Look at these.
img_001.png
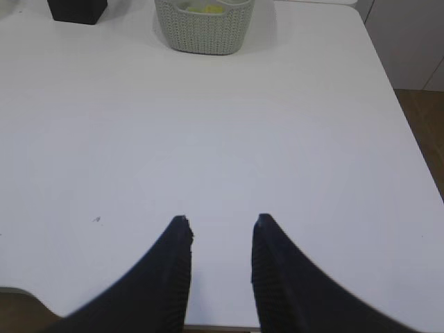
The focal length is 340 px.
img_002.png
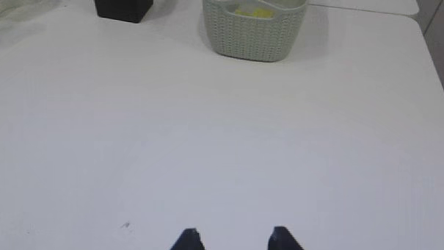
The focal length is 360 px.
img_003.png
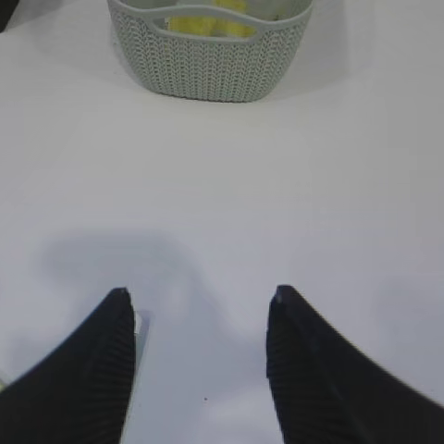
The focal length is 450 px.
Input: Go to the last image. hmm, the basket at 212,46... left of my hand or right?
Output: right
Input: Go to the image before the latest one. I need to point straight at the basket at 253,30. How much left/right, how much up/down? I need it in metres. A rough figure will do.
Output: right 0.04 meters; up 0.03 meters
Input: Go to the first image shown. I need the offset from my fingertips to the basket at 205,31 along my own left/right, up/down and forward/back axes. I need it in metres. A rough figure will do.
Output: left 0.01 meters; up 0.03 meters; forward 0.44 meters
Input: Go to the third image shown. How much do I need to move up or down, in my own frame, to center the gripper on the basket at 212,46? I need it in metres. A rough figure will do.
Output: up 0.04 meters
